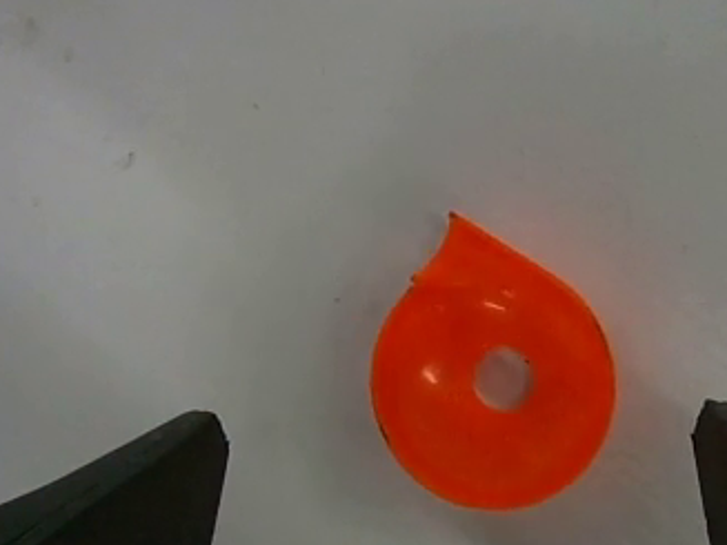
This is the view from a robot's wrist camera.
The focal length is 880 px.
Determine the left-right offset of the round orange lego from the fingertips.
I'd say 6 mm to the right.

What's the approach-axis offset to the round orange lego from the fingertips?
21 mm.

